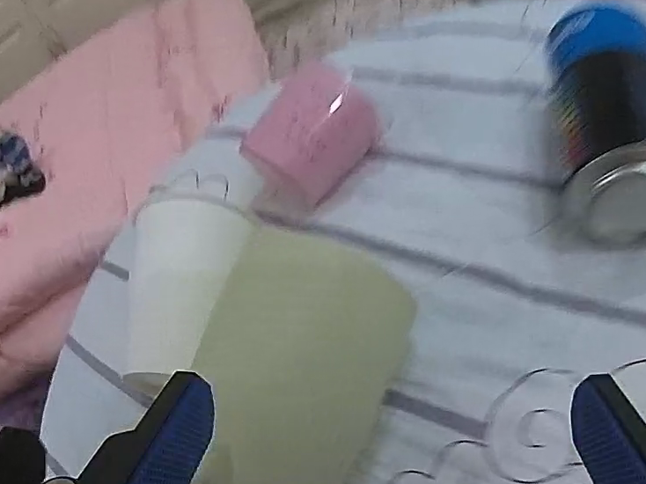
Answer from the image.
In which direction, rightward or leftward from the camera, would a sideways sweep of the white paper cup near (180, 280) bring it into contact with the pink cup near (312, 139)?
rightward
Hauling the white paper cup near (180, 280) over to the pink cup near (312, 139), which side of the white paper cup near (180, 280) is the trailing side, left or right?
left
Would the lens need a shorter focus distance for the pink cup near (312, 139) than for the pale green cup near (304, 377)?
no
